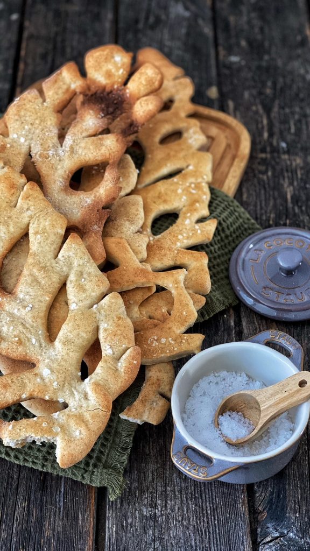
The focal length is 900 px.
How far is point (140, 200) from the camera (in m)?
0.80
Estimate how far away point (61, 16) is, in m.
1.07
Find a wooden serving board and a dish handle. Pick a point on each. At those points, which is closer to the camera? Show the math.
Wooden serving board: pixel (225, 146), depth: about 91.8 cm
Dish handle: pixel (197, 460), depth: about 65.1 cm
Depths: 65.1 < 91.8
Closer to the camera: dish handle
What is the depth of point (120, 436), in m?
0.71
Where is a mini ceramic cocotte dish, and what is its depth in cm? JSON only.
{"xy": [255, 369], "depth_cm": 71.5}
